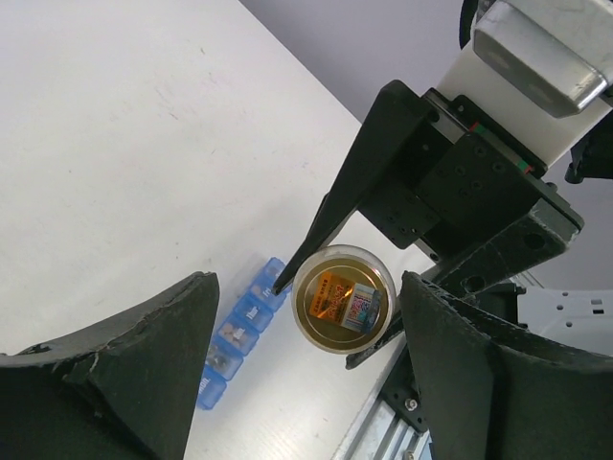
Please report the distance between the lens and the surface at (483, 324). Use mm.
The surface at (483, 324) sits about 90 mm away.

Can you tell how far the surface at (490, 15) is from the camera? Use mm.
Approximately 112 mm.

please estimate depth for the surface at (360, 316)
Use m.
The depth is 0.149 m.

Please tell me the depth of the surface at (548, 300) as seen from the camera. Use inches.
The surface at (548, 300) sits about 14.5 in away.

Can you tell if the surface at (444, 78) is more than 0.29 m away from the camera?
No

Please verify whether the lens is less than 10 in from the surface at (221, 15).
No

